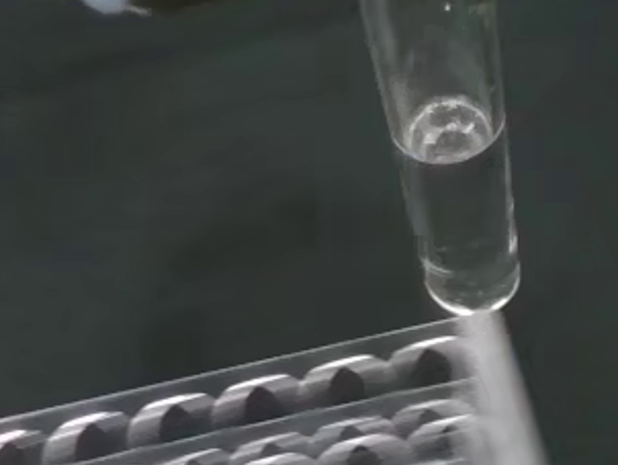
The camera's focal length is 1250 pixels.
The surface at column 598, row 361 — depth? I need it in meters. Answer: 0.423 m, roughly.
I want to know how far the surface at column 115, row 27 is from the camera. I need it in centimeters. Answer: 54.2 cm.
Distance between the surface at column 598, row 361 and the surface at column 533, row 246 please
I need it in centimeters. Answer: The distance is about 5.0 cm.
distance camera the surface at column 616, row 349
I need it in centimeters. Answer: Its depth is about 42.5 cm.
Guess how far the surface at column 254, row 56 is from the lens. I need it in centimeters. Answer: I'd say 52.3 cm.
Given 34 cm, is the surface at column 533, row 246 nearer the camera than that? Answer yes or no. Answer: No.
